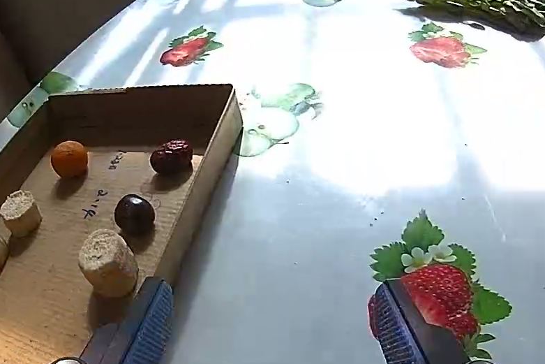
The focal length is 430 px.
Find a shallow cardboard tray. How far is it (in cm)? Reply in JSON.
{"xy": [219, 139], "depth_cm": 27.9}
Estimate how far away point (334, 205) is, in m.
0.258
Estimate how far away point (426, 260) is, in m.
0.218
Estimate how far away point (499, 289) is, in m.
0.195
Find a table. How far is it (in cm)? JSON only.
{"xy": [348, 146], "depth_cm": 29.2}
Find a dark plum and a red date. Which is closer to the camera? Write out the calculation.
Dark plum: at (135, 214), depth: about 25.8 cm
Red date: at (172, 156), depth: about 29.4 cm
Compare the depths: 25.8 < 29.4
Answer: dark plum
